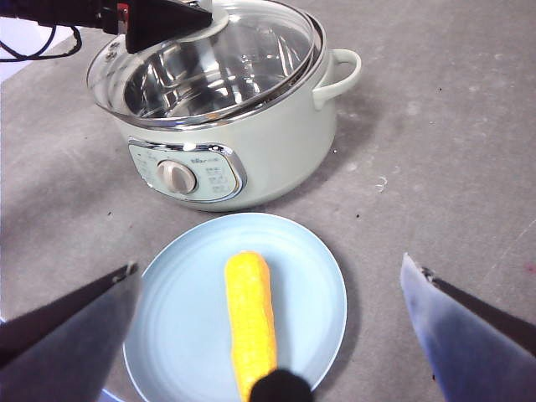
From the tips of the fingers, how far forward along the approach axis is the corn at (249, 314)? In m, please. Answer in a sentence.
I'd say 0.143 m.
Vertically, in the gripper's view, how far is the corn at (249, 314) from the jaws' center line? In m, please. Tell me briefly.
0.130 m down in the tool frame.
Tell me the sideways distance I'd have to cover to line up with the corn at (249, 314). In m, please. Tell me briefly.
Roughly 0.020 m to the left.
